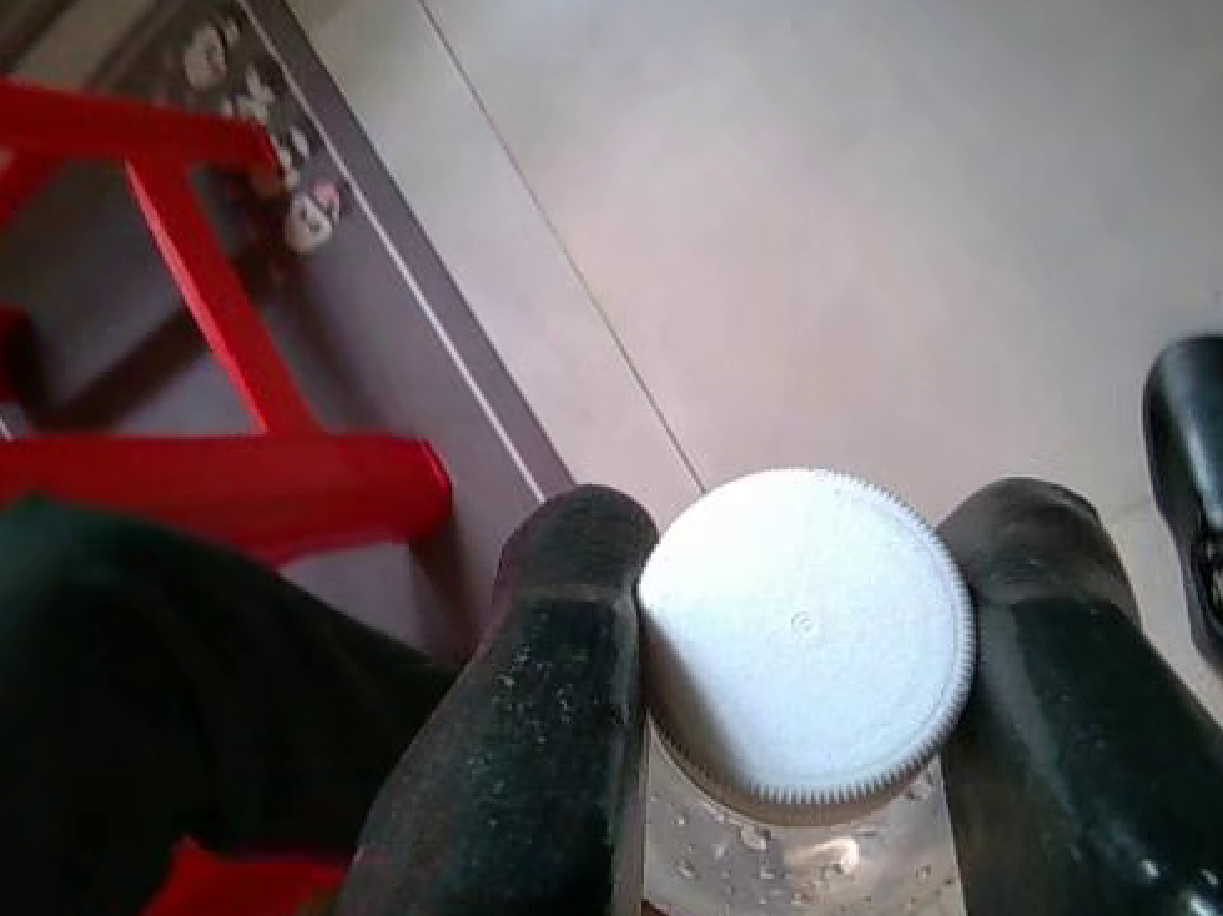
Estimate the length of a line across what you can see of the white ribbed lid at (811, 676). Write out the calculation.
Actual size ≈ 2.8 cm
Opposite edges: (795, 469), (823, 817)
Apparent size = √((823 - 795)² + (817 - 469)²) = 349 px
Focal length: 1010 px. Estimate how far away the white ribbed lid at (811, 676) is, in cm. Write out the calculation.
Depth = focal length × actual size / apparent size = 1010 × 2.8 / 349 = 8.1 cm
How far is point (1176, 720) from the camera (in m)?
0.06
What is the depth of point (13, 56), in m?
0.86
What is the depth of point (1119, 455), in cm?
59.8
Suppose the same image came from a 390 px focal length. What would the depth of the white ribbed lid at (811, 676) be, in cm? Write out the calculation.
Depth = focal length × actual size / apparent size = 390 × 2.8 / 349 = 3.1 cm
